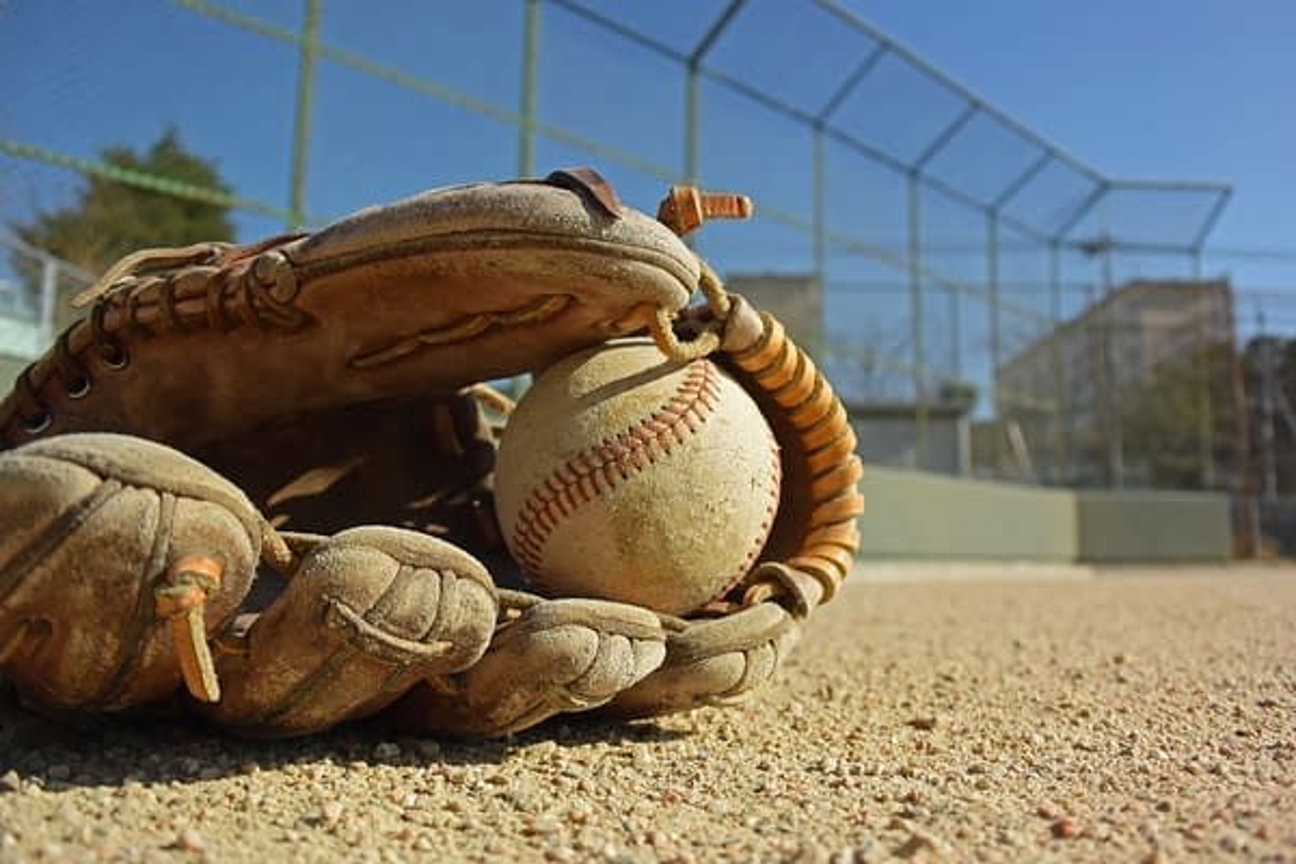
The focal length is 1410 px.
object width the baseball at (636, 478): 7.4 centimetres
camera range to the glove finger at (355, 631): 31.4 centimetres
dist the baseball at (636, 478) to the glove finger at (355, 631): 8.6 centimetres
